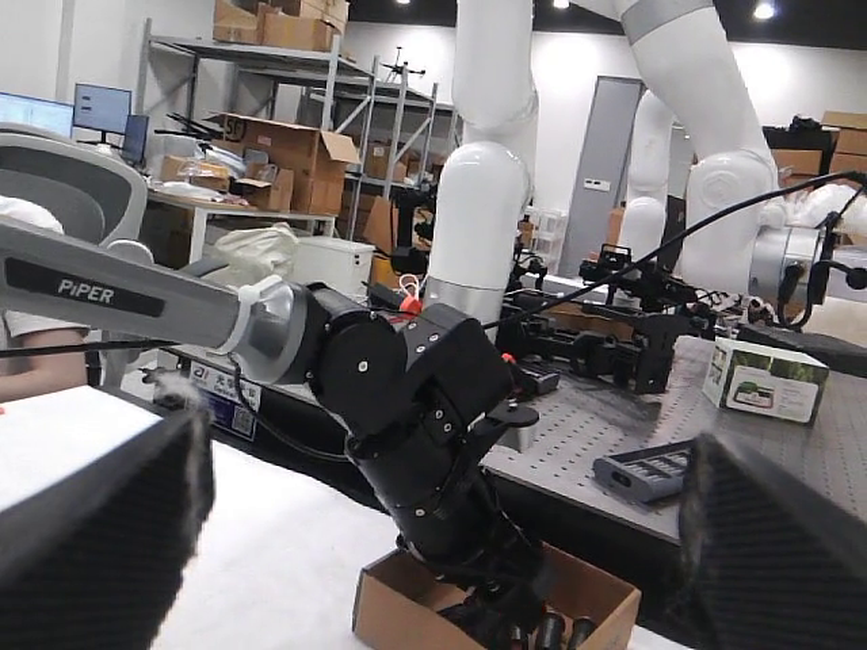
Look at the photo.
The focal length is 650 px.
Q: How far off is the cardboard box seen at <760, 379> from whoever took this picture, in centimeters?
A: 101.9cm
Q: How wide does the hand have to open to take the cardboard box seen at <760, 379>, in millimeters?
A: 103mm
